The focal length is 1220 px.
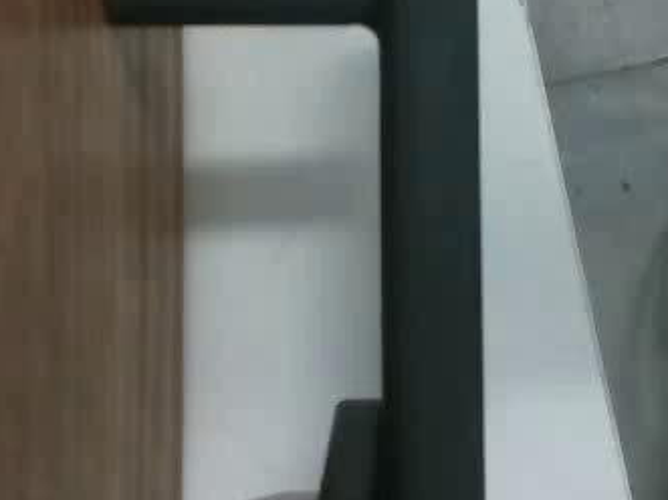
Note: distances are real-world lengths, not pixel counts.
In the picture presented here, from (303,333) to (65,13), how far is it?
0.091 meters

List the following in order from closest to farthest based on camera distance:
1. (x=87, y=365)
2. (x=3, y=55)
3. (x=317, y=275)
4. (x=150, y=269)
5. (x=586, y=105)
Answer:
(x=3, y=55), (x=87, y=365), (x=150, y=269), (x=317, y=275), (x=586, y=105)

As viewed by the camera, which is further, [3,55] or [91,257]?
[91,257]

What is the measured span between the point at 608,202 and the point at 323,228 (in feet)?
1.925

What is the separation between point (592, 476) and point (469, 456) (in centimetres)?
6.5

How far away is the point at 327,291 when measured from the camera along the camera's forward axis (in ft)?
0.783

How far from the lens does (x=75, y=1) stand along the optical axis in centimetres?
17.1

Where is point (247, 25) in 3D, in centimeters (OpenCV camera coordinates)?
(-1.3, -3.5, 18.8)

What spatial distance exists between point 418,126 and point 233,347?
7.9 centimetres

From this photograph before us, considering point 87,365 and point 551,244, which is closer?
point 87,365

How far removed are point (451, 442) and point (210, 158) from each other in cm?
9.1

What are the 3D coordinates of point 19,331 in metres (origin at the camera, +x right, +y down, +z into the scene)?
(-0.037, 0.009, 0.148)

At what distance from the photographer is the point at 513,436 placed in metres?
0.233

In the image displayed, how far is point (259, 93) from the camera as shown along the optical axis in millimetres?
243

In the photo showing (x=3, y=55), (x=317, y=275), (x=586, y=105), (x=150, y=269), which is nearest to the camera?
(x=3, y=55)

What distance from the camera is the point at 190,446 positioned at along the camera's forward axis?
24.0 cm

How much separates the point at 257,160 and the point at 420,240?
0.237 ft

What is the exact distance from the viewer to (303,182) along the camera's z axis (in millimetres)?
241

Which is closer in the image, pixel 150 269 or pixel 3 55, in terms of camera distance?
pixel 3 55

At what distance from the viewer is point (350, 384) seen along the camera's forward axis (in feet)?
0.777

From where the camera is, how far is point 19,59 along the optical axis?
0.488 ft

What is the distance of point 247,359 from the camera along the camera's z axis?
0.239 metres

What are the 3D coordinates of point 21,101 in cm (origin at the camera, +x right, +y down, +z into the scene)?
(-3.7, -1.8, 14.9)
